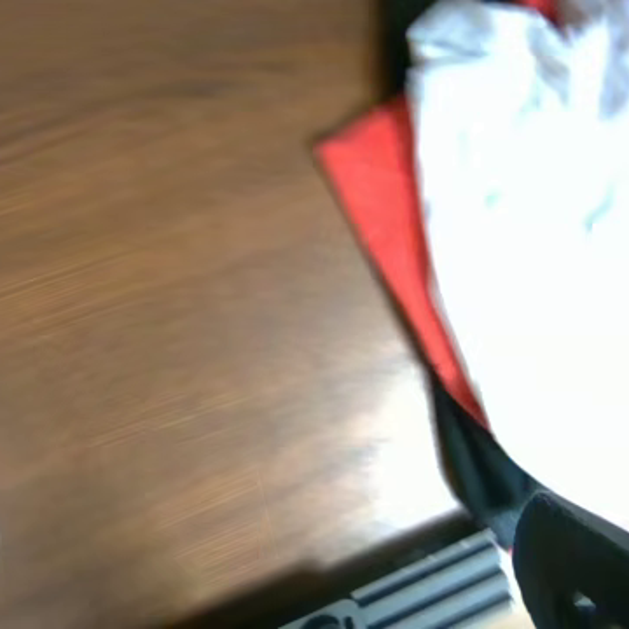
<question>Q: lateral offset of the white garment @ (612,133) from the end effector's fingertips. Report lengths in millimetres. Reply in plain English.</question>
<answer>Compared with the fingertips, the white garment @ (612,133) sits off to the side by 222 millimetres to the right.</answer>
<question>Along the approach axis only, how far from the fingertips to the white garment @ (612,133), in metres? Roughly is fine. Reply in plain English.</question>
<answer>Looking down the gripper's axis, the fingertips are behind the white garment @ (612,133) by 0.29 metres.</answer>
